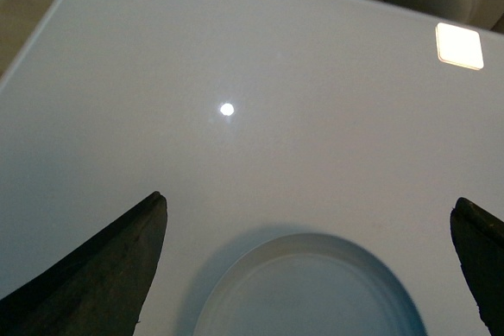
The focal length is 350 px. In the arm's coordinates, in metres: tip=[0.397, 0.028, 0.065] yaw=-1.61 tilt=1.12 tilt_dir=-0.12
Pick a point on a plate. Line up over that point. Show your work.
Plate: at (317, 284)
Going straight down, the gripper lands at: (231, 307)
Gap right in the image ≈ 0.077 m
Gap up in the image ≈ 0.022 m
Image right, in the arm's axes = (cos(yaw), sin(yaw)) = (cos(-1.61), sin(-1.61)) = (-0.039, -0.999)
Image up, in the arm's axes = (-sin(yaw), cos(yaw)) = (0.999, -0.039)
Move = gap right × image right + gap up × image up = 0.077 × (-0.039, -0.999) + 0.022 × (0.999, -0.039) = (0.019, -0.078) m
Goal = tip + move = (0.397, 0.028) + (0.019, -0.078) = (0.416, -0.050) m
Distance to move = √(0.019² + (-0.078)²) = 0.080 m
Already lined up (within 0.02 m)? 0.080 ≥ 0.02, so no
